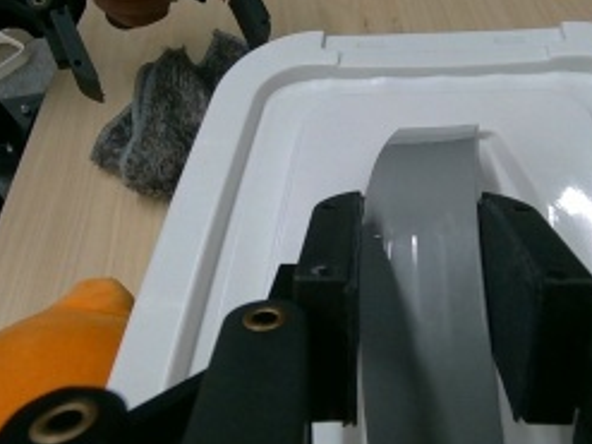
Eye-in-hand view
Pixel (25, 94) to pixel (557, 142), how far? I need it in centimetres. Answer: I get 173.9 cm.
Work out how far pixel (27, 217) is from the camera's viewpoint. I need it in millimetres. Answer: Maybe 365 mm.
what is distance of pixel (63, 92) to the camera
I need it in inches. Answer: 17.3 in or so.
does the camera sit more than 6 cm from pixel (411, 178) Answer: yes
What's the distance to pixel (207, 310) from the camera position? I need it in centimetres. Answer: Its depth is about 14.8 cm.
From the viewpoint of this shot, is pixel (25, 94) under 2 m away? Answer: yes
